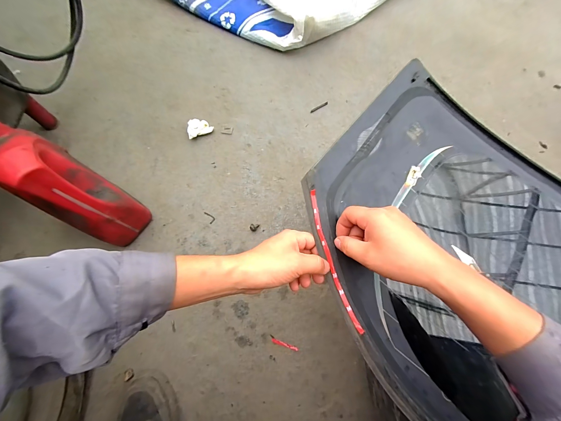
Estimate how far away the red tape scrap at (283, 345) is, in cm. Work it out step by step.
Endpoints: (271, 339), (298, 350)
Actual span ≈ 6.2 cm
Apparent span = √((298 − 271)² + (350 − 339)²) = 29 px
Focal length ≈ 240 px
Depth = focal length × actual span ÷ apparent span = 240 × 6.2 ÷ 29 = 51.3 cm
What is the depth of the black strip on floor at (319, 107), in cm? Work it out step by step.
Endpoints: (309, 112), (328, 102)
Actual span ≈ 6.2 cm
Apparent span = √((328 − 309)² + (112 − 102)²) = 21 px
Depth = focal length × actual span ÷ apparent span = 240 × 6.2 ÷ 21 = 70.9 cm
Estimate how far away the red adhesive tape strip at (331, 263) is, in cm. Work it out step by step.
Endpoints: (310, 191), (360, 335)
Actual span ≈ 19.7 cm
Apparent span = √((360 − 310)² + (335 − 191)²) = 152 px
Depth = focal length × actual span ÷ apparent span = 240 × 19.7 ÷ 152 = 31.1 cm
